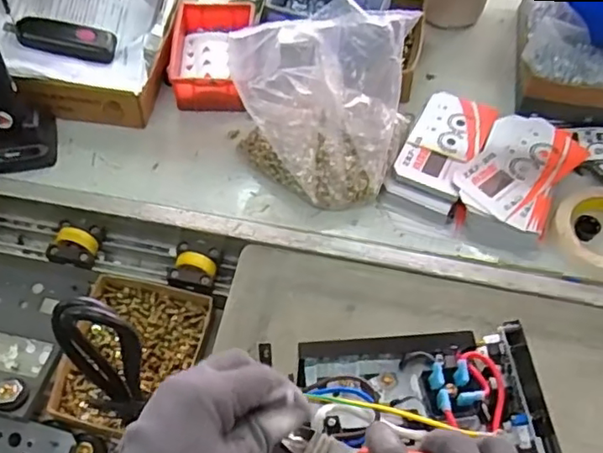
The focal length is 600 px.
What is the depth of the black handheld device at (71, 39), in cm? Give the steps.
Edge pixels: (12, 28), (116, 49)
True size ≈ 13.2 cm
Apparent size = sqrt((116 - 12)^2 + (49 - 28)^2) = 106 px
Distance from the camera = focal length * true size / apparent size = 600 * 13.2 / 106 = 74.7 cm
